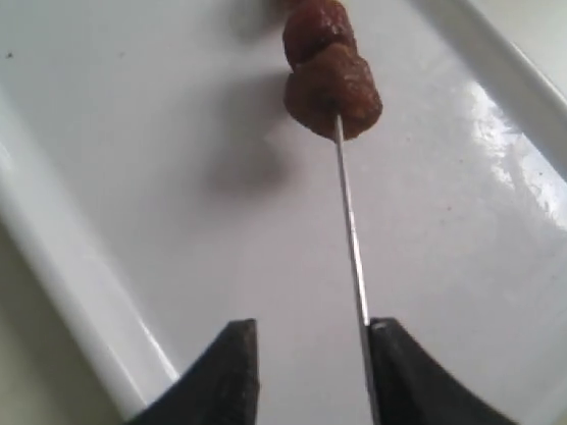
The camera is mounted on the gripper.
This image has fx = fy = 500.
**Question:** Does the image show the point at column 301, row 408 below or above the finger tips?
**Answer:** below

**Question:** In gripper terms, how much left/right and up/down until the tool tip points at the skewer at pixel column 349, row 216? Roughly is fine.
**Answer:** right by 13 millimeters, then up by 12 millimeters

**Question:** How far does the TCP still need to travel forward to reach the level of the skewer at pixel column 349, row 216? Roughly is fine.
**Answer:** 64 millimeters

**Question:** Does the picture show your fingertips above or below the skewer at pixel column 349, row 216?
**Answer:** below

